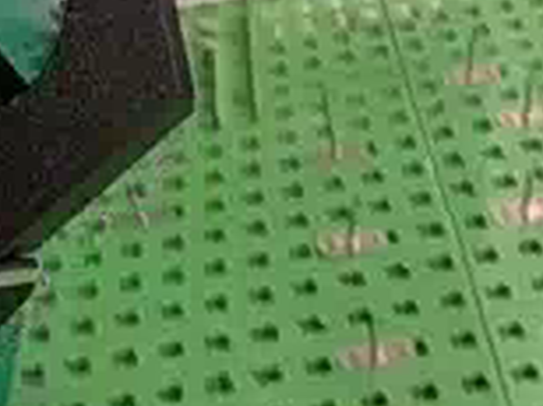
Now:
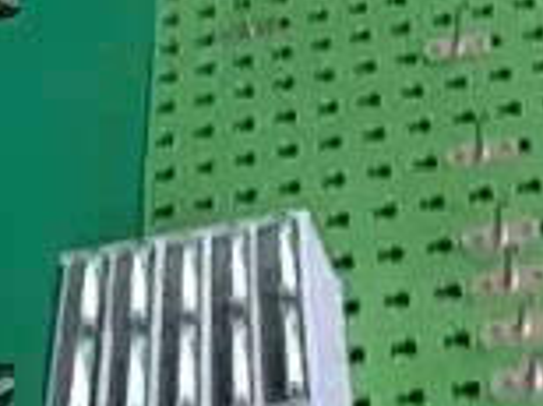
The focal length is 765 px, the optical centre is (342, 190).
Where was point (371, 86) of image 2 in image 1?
[263, 280]
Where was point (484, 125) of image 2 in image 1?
[379, 325]
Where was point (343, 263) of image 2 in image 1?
out of view
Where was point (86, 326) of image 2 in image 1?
out of view
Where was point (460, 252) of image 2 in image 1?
out of view
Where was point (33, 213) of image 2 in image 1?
out of view
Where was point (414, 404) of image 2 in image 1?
out of view
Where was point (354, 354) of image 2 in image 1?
out of view
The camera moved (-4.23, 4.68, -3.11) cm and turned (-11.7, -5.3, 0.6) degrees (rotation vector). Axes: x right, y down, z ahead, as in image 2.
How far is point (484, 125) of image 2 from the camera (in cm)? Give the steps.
In image 1: (379, 325)
Lens distortion: small
With the camera's turn undone = (379, 325) rotated by (11.7, 5.3, -0.6) degrees = (450, 167)
Disparity in y = 167 − 125 = 42 px
Pixels from centre = 167 − 190 = -23 px
Depth = (focal length × move down − pixels from centre × move ahead) / disparity = (765 × 4.68 − (-23) × (-3.11)) / 42 = (3580.2 − 71.53) / 42 = 3508.67 / 42 = 83.5 cm
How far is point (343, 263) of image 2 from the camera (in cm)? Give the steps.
In image 1: out of view, so can't triangulate
Estimated depth ≈ 78.8 cm
